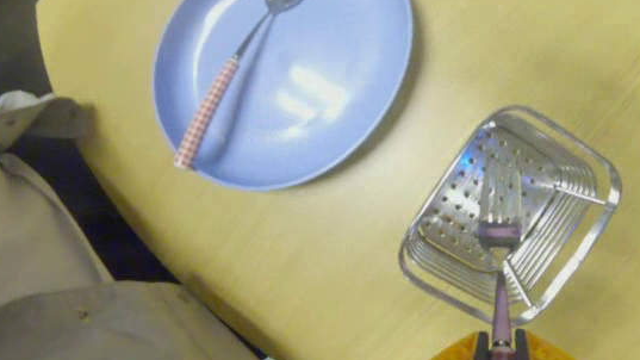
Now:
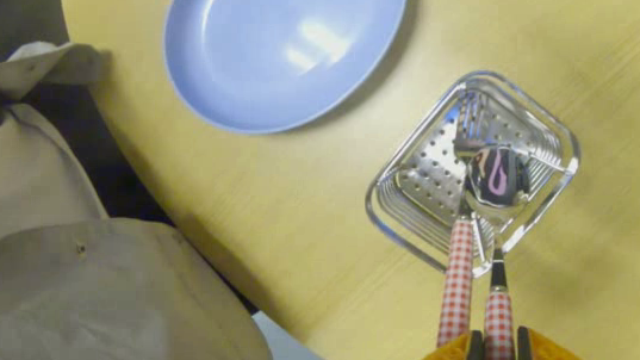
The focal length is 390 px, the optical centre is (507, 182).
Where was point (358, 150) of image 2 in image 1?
[375, 199]
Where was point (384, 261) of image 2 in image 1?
[416, 308]
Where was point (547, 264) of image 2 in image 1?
[584, 293]
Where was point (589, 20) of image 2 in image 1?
[597, 41]
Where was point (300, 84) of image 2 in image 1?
[303, 134]
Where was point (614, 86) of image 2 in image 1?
[630, 106]
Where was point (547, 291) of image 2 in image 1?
[586, 320]
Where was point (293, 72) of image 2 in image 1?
[294, 122]
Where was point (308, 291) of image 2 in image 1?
[337, 345]
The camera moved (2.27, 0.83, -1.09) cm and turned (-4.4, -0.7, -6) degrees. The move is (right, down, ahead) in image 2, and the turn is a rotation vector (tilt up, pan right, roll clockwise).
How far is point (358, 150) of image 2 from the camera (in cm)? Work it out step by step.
Match in image 1: (375, 199)
Lens distortion: too large to triangulate
Depth by eye ≈ 28.4 cm
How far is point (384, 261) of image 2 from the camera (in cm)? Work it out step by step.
Match in image 1: (416, 308)
Lens distortion: too large to triangulate
Depth by eye ≈ 29.9 cm
